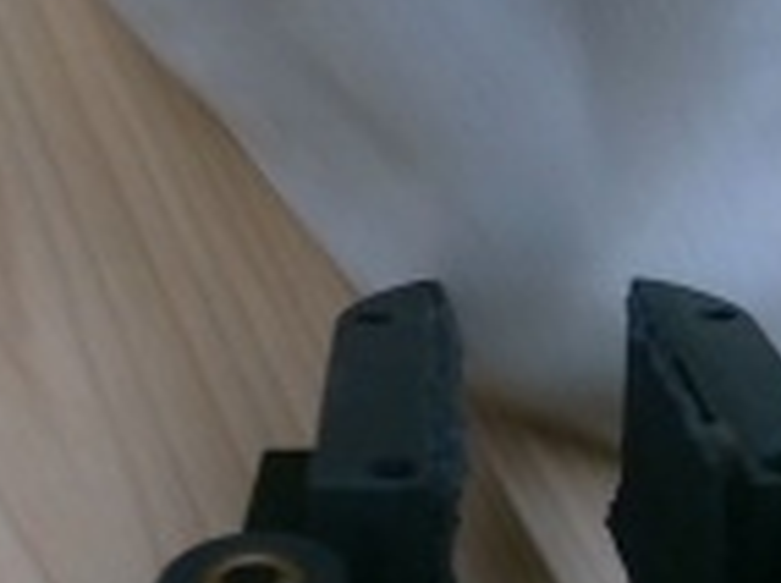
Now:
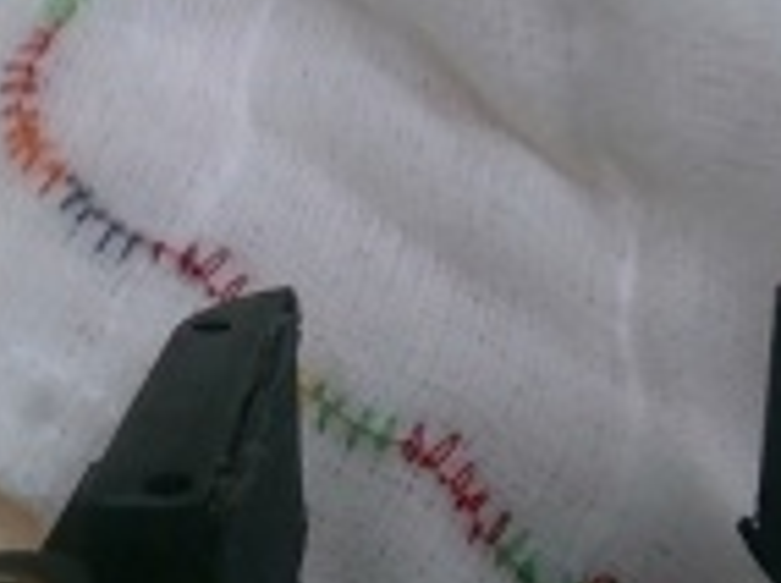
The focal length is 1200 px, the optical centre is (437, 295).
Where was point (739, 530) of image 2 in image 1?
on the gripper
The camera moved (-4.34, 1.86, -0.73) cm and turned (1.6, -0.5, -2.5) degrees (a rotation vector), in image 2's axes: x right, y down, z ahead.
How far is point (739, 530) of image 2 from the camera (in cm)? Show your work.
Same point in image 1: it moves with the camera, so can't triangulate
Depth ≈ 9.4 cm
